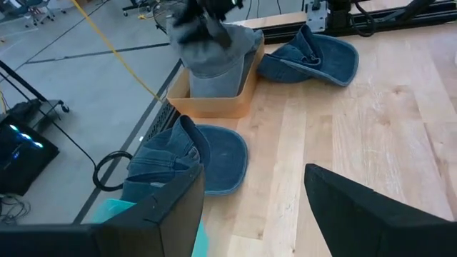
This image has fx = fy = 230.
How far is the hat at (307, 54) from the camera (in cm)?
53.9
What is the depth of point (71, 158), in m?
2.00
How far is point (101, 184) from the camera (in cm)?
146.8
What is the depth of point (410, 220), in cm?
5.6
